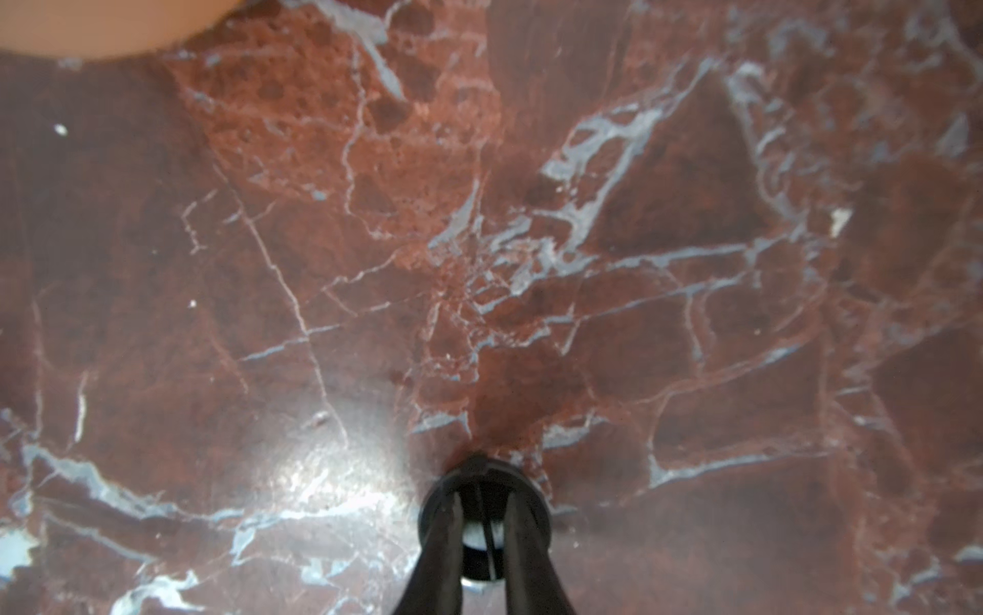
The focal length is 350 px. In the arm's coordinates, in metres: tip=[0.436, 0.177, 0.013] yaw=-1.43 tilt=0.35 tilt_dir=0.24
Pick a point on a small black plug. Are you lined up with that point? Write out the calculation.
Small black plug: pixel (481, 478)
Spot straight below the gripper: (482, 506)
Offset right in the image ≈ -0.001 m
Offset up in the image ≈ 0.009 m
Image right, in the arm's axes = (cos(yaw), sin(yaw)) = (cos(-1.43), sin(-1.43)) = (0.140, -0.990)
Image up, in the arm's axes = (-sin(yaw), cos(yaw)) = (0.990, 0.140)
Move = offset right · image right + offset up · image up = -0.001 · (0.140, -0.990) + 0.009 · (0.990, 0.140) = (0.009, 0.002) m
Target = tip + move = (0.436, 0.177) + (0.009, 0.002) = (0.445, 0.179) m
Distance to move = √(0.009² + 0.002²) = 0.009 m
Lined up (within 0.02 m)? 0.009 < 0.02, so yes
